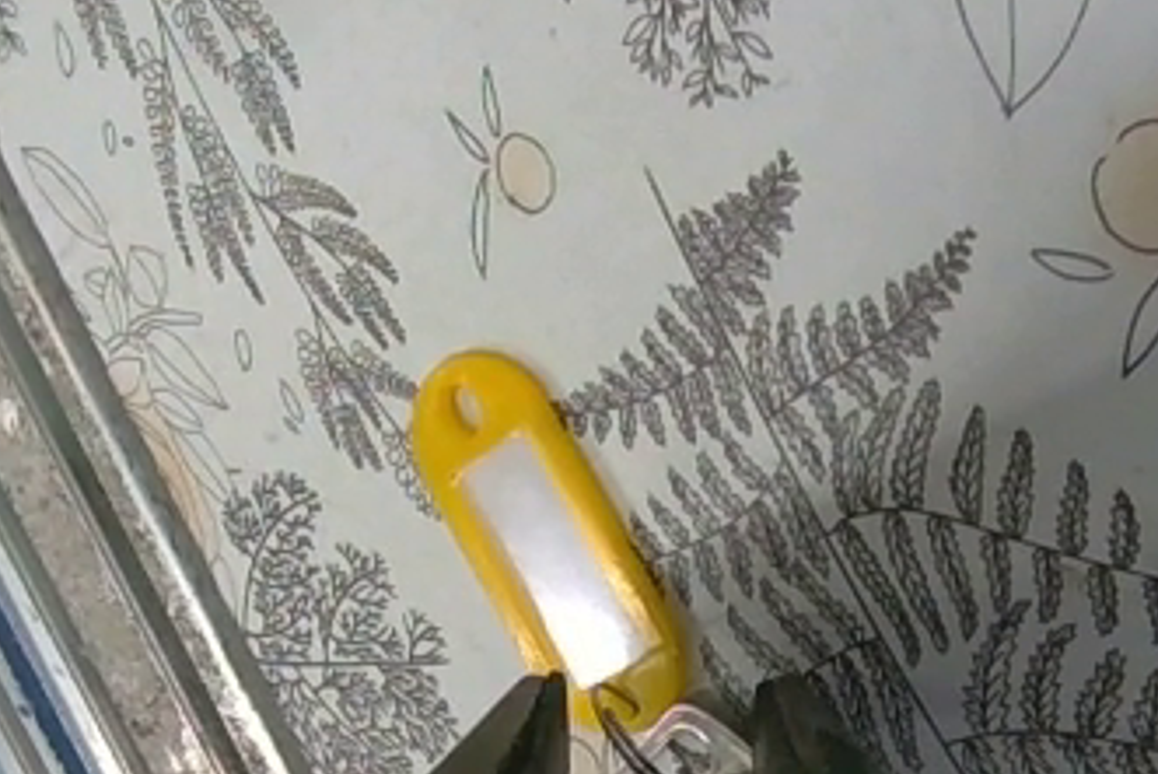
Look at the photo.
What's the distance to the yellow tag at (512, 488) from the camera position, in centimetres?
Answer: 16.1 cm
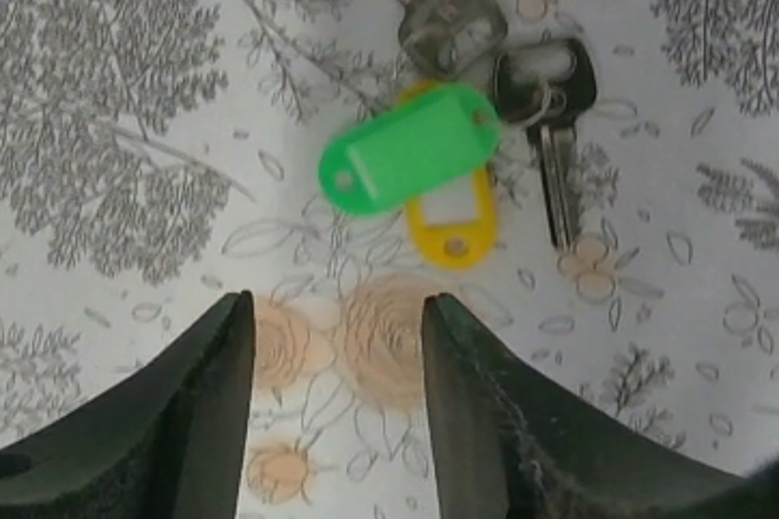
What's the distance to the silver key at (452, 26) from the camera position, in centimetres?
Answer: 20.6 cm
